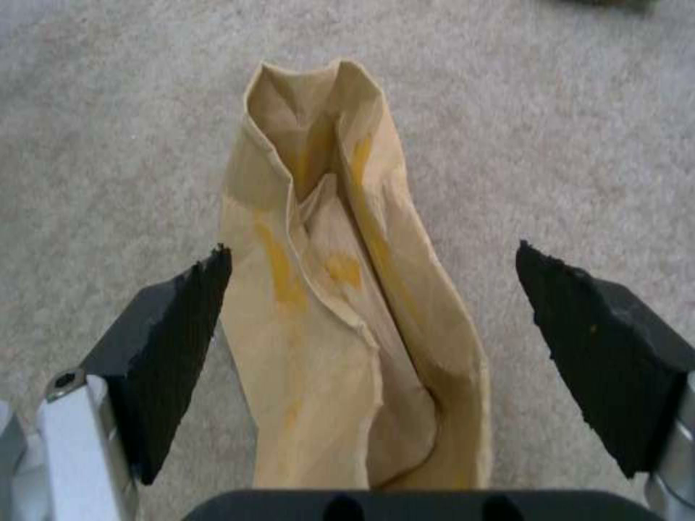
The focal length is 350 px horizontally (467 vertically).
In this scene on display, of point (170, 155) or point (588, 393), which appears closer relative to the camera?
point (588, 393)

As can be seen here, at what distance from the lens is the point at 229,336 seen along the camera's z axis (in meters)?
0.190

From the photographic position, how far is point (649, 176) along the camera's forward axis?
0.218 meters

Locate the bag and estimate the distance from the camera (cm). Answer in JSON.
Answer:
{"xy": [340, 290], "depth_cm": 18.9}

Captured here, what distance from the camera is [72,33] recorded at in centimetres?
34.1

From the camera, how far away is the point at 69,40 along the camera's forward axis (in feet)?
1.106

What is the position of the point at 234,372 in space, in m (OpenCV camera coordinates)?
(-0.062, 0.046, 0.195)

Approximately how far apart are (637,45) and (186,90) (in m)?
0.356

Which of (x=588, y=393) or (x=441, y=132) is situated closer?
(x=588, y=393)

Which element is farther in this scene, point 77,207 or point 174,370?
point 77,207

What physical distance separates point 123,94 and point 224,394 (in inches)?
9.13

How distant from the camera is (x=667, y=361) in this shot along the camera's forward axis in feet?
0.234

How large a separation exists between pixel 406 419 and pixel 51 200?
0.279 meters

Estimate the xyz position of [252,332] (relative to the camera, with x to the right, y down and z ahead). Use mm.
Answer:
(-51, 28, 186)

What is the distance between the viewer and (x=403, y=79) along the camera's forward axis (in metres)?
0.277

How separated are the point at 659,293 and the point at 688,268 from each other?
22 millimetres

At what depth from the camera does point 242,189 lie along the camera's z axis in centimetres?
18.2

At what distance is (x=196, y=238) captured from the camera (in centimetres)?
23.3
